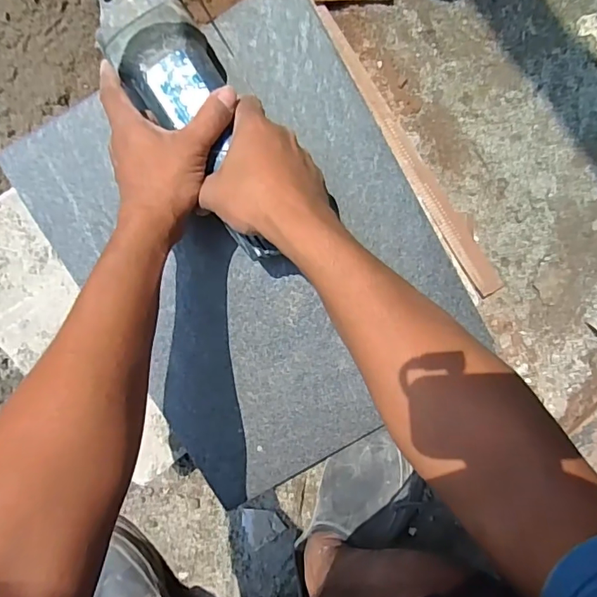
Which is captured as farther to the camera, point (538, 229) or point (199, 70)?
point (538, 229)

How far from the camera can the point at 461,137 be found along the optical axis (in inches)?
20.65

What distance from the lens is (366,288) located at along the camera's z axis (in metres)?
0.308

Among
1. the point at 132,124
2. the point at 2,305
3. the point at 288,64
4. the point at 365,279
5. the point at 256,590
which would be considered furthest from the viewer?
the point at 256,590

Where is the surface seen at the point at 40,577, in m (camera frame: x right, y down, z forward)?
(-0.127, 0.139, 0.245)

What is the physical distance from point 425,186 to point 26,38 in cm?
45.4

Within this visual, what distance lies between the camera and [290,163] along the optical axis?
1.164 ft

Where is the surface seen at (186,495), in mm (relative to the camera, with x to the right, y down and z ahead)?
(-134, 238, 587)

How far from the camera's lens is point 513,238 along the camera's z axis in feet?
1.673

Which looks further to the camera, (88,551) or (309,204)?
(309,204)

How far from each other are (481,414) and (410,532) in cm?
35.8

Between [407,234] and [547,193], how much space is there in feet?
0.566

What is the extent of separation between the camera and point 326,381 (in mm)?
469

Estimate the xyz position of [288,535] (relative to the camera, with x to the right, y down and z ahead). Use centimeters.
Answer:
(-1.2, 28.0, 56.5)

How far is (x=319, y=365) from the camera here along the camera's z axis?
46.8 centimetres

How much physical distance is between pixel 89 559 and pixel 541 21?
0.604 meters

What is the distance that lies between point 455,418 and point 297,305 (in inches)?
8.67

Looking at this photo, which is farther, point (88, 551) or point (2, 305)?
point (2, 305)

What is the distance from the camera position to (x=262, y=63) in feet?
1.456

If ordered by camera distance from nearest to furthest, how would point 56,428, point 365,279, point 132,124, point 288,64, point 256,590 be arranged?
point 56,428 < point 365,279 < point 132,124 < point 288,64 < point 256,590

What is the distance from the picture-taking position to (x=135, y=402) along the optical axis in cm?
32.0

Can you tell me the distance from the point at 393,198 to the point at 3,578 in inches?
15.18

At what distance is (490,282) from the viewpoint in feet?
1.675
